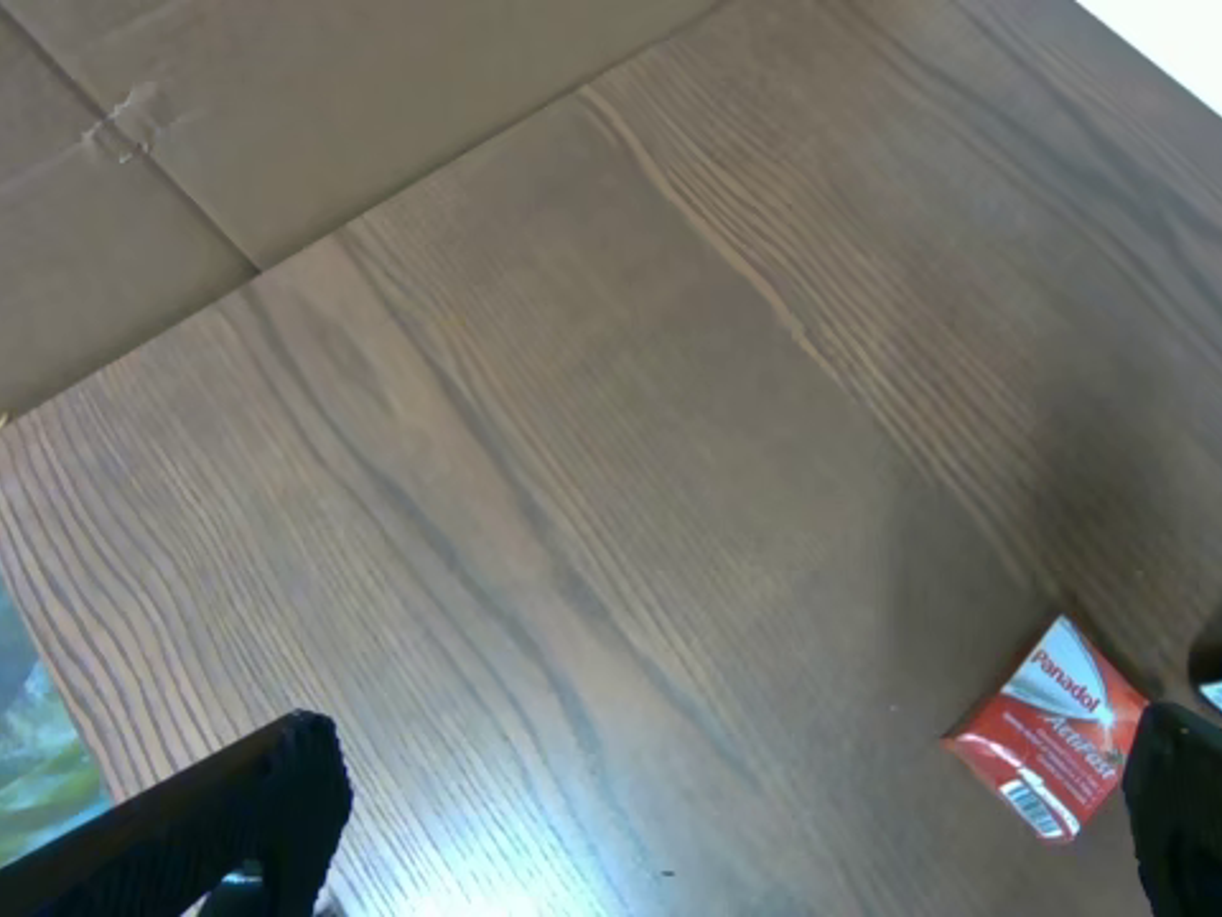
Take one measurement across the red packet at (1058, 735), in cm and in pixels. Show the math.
Actual size ≈ 8.4 cm
Edge pixels: (1003, 795), (1117, 672)
Size in the image = √((1117 - 1003)² + (795 - 672)²) = 168 px
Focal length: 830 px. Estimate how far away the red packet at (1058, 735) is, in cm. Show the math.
Depth = focal length · actual size / size in the image = 830 · 8.4 / 168 = 41.5 cm
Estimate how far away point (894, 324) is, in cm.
51.9
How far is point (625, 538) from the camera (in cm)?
47.0
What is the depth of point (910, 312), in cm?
52.3
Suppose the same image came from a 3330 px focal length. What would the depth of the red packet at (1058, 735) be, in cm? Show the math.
Depth = focal length · actual size / size in the image = 3330 · 8.4 / 168 = 166.5 cm
